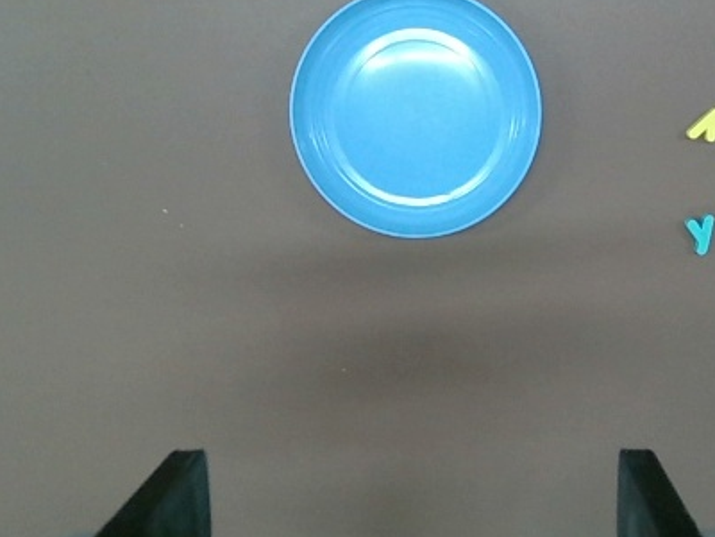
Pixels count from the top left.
To line the hand up with the blue plate at pixel x=415, y=97, how far left or right, and how far up or down?
Left 2.6 centimeters / up 11.2 centimeters.
The blue plate at pixel x=415, y=97 — how far ahead of the fingertips along the approach axis?
Approx. 40.8 centimeters.
